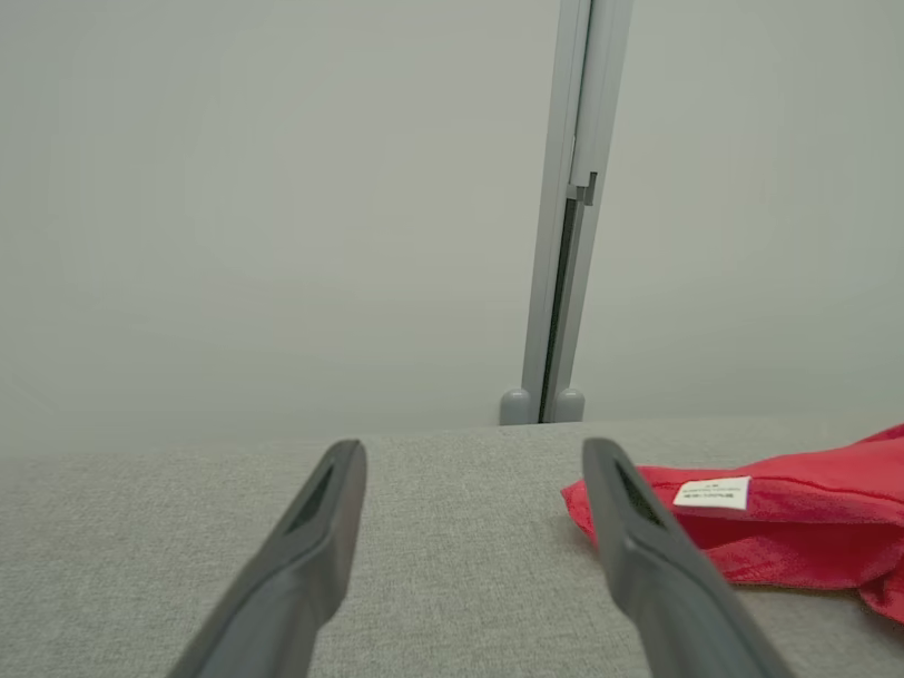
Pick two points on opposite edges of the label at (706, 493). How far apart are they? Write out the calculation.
Actual size ≈ 2.9 cm
Edges: (676, 493), (747, 493)
Size in the image = 747 - 676 = 71 px
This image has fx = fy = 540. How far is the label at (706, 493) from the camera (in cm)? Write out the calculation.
Depth = focal length * actual size / size in the image = 540 * 2.9 / 71 = 22.1 cm
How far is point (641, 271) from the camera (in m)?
0.669
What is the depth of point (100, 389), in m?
0.612
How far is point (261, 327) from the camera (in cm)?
61.7
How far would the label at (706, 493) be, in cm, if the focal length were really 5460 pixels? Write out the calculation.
Depth = focal length * actual size / size in the image = 5460 * 2.9 / 71 = 223.0 cm
